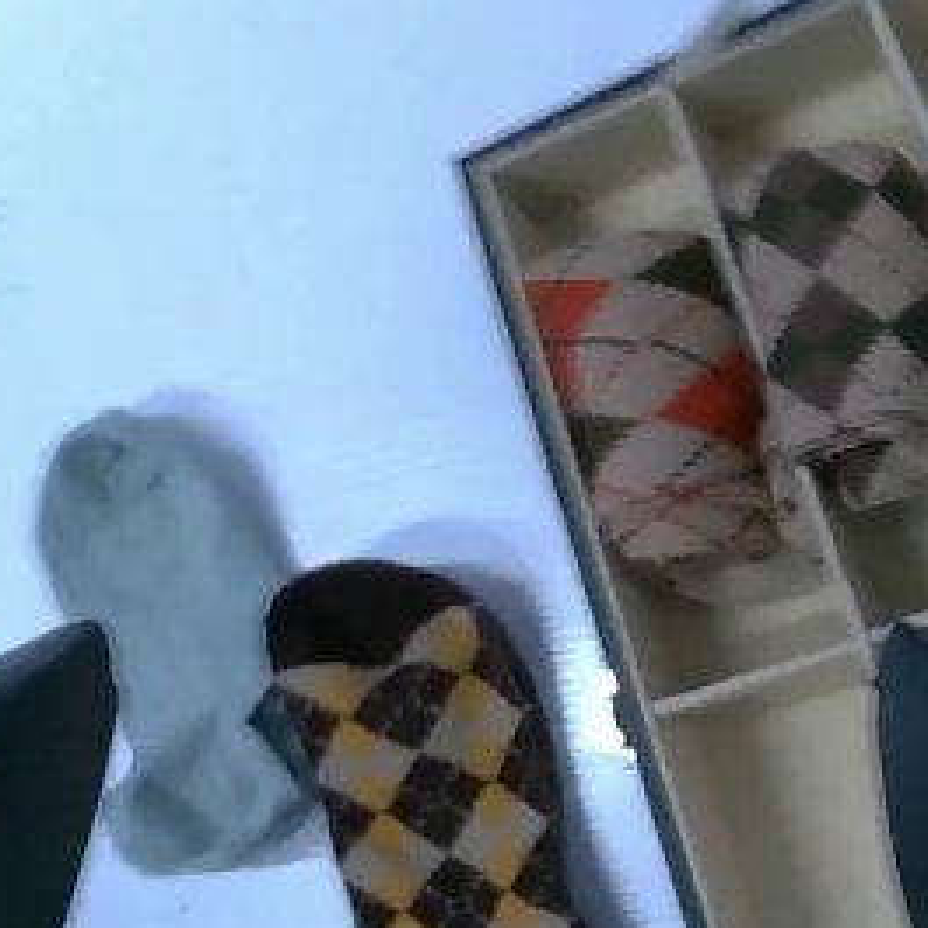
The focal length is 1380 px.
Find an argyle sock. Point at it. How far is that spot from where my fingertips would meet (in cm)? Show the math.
Where the fingertips would meet: pixel (490, 661), depth ≈ 14.9 cm
Argyle sock: pixel (887, 376), depth ≈ 32.4 cm
Forward = object depth - fingertip depth = 32.4 - 14.9 = 17.5 cm
Right of the fingertips ≈ 8.7 cm
Down from the fingertips ≈ -4.5 cm
Distance = sqrt(forward^2 + right^2 + down^2) = sqrt(17.5^2 + 8.7^2 + (-4.5)^2) = 20.1 cm
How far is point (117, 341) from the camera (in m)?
0.496
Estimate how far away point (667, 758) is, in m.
0.354
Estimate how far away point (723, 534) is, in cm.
35.6
